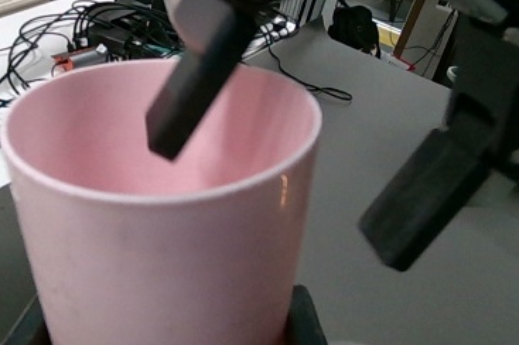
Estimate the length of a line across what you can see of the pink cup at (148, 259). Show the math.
Real size ≈ 5.5 cm
Edges: (27, 250), (295, 271)
Apparent size = √((295 - 27)² + (271 - 250)²) = 269 px
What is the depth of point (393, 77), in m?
1.317
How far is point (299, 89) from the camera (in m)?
0.136
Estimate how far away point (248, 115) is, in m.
0.148
